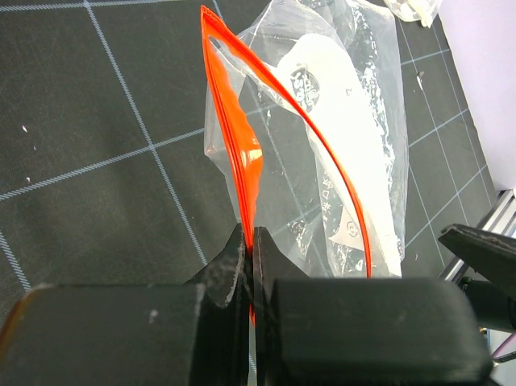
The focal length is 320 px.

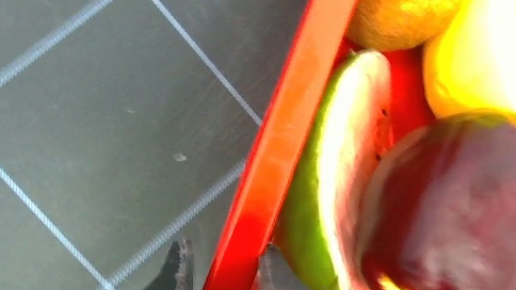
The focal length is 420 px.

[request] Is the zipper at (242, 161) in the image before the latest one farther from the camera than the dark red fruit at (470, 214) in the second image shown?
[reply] no
